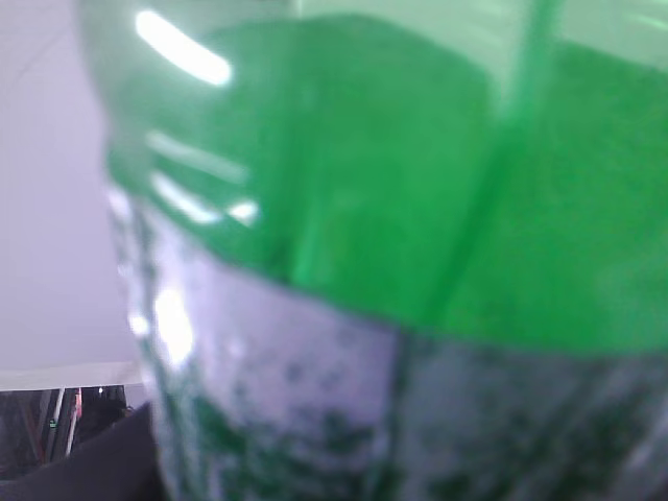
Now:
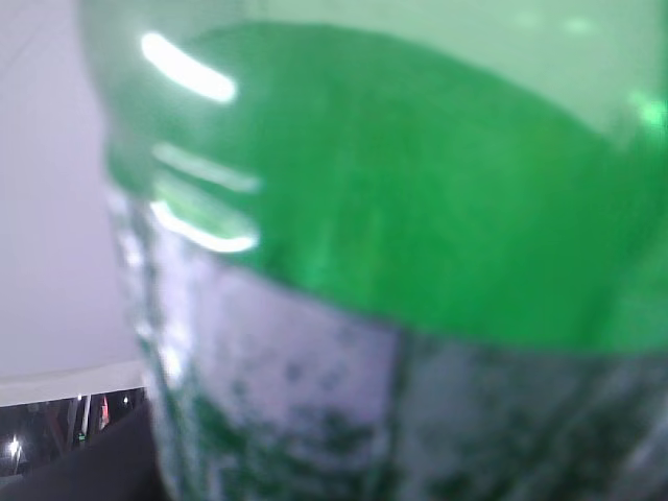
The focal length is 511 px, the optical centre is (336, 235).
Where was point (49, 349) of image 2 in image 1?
[38, 343]
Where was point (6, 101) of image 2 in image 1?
[22, 96]
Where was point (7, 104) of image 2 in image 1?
[23, 100]
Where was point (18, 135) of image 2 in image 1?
[30, 130]
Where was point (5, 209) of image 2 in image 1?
[10, 202]
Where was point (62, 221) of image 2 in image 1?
[65, 218]
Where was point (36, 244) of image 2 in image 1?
[36, 239]
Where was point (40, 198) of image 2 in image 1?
[46, 194]
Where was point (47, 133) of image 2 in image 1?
[60, 130]
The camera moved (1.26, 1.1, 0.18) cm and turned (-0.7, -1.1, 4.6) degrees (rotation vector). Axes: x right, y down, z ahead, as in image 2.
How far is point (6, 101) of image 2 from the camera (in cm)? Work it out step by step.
Match in image 1: (22, 96)
Lens distortion: small
With the camera's turn undone = (22, 96) rotated by (0.7, 1.1, -4.6) degrees = (24, 116)
Disparity in x = 24 - 6 = 18 px
Pixels from centre = 24 - 336 = -312 px
Depth = (focal length * move right - pixels from centre * move ahead) / disparity = (511 * 1.26 - (-312) * 0.18) / 18 = (643.86 - (-56.16)) / 18 = 700.02 / 18 = 38.9 cm
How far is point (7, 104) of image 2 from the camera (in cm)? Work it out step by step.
Match in image 1: (23, 100)
Lens distortion: small
With the camera's turn undone = (23, 100) rotated by (0.7, 1.1, -4.6) degrees = (25, 120)
Disparity in x = 25 - 7 = 18 px
Pixels from centre = 25 - 336 = -311 px
Depth = (focal length * move right - pixels from centre * move ahead) / disparity = (511 * 1.26 - (-311) * 0.18) / 18 = (643.86 - (-55.98)) / 18 = 699.84 / 18 = 38.9 cm
